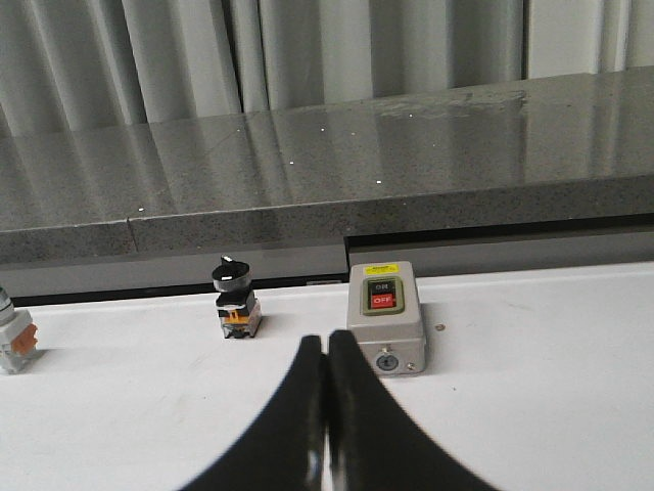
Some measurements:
Does the camera see the spot at pixel (403, 265) at a greater distance than the spot at pixel (411, 160)?
(A) No
(B) Yes
Answer: A
distance camera the spot at pixel (244, 204)
(A) 240.6cm
(B) 112.6cm
(C) 52.7cm
(D) 24.7cm
Answer: C
Tell me the distance from the camera to the spot at pixel (632, 393).
(A) 21.5cm
(B) 34.9cm
(C) 91.8cm
(D) 56.6cm
Answer: B
Please estimate how far the spot at pixel (403, 265) lies from the spot at pixel (411, 160).
(A) 19.5cm
(B) 28.0cm
Answer: A
In this picture, how far from the camera is the spot at pixel (493, 438)?
(A) 52.9cm
(B) 32.9cm
Answer: B
